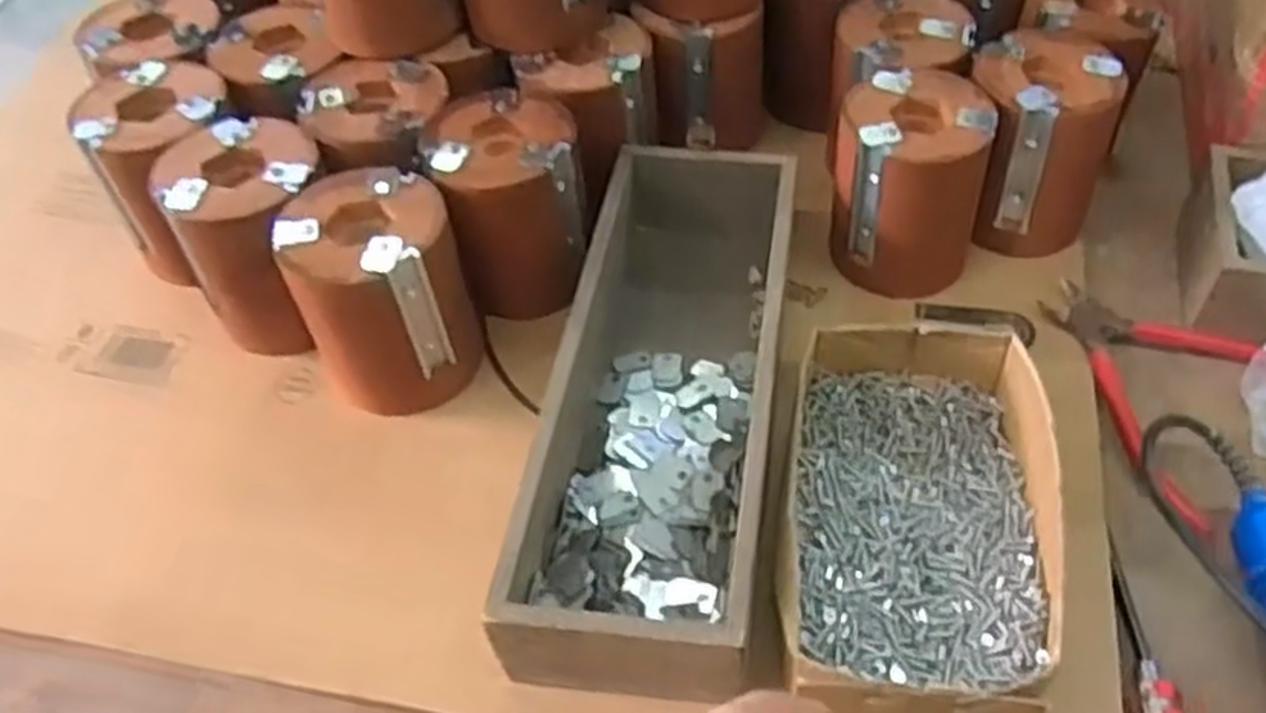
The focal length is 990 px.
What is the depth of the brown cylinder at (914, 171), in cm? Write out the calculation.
Opposite edges: (915, 69), (915, 299)
Physical size ≈ 12.6 cm
Size in pixels = 299 − 69 = 230 px
Distance = focal length × physical size ÷ size in pixels = 990 × 12.6 ÷ 230 = 54.2 cm
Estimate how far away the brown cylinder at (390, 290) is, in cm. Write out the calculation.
Opposite edges: (344, 171), (415, 413)
Physical size ≈ 12.6 cm
Size in pixels = √((415 − 344)² + (413 − 171)²) = 252 px
Distance = focal length × physical size ÷ size in pixels = 990 × 12.6 ÷ 252 = 49.5 cm
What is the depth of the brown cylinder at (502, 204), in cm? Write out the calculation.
Opposite edges: (502, 88), (504, 319)
Physical size ≈ 12.4 cm
Size in pixels = √((504 − 502)² + (319 − 88)²) = 231 px
Distance = focal length × physical size ÷ size in pixels = 990 × 12.4 ÷ 231 = 53.1 cm
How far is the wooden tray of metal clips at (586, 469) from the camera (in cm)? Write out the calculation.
Opposite edges: (666, 148), (609, 692)
Physical size ≈ 26.5 cm
Size in pixels = √((666 − 609)² + (692 − 148)²) = 547 px
Distance = focal length × physical size ÷ size in pixels = 990 × 26.5 ÷ 547 = 48.0 cm
